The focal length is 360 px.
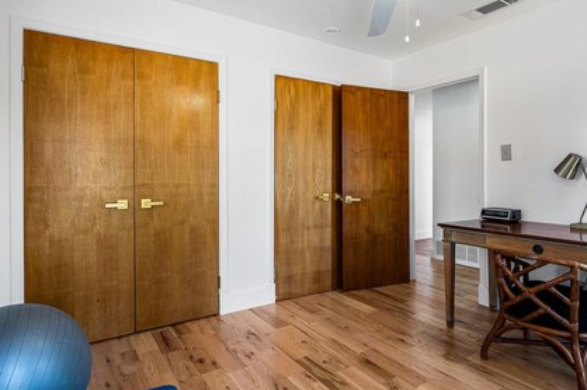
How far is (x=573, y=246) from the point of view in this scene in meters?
2.05

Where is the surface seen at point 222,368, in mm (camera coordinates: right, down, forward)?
(-422, 1045, 2238)

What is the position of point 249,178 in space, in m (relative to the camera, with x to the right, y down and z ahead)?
(-0.38, -0.15, 3.20)

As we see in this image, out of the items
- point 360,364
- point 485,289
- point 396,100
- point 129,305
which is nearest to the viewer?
point 360,364

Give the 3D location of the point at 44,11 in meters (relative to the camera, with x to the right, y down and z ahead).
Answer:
(-1.61, -1.19, 2.39)

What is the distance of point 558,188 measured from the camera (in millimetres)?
2701

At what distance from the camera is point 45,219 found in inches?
95.4

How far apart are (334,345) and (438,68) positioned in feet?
9.18

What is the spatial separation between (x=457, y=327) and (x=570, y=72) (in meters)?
2.11

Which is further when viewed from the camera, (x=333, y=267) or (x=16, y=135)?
(x=333, y=267)

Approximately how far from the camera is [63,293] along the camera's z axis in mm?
2487

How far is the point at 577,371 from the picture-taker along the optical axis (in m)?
1.82

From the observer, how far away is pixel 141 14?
2.69 meters

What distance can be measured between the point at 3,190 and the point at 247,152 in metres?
1.68

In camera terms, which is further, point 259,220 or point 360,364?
point 259,220

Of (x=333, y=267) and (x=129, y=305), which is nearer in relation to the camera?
(x=129, y=305)

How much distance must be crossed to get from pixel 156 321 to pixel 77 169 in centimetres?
125

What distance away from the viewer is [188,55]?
2.87 meters

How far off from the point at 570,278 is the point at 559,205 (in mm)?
1133

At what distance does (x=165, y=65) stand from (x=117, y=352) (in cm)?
205

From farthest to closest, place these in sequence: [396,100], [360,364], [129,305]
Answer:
1. [396,100]
2. [129,305]
3. [360,364]

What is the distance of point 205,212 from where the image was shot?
9.81 feet

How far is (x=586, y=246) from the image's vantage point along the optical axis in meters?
1.99
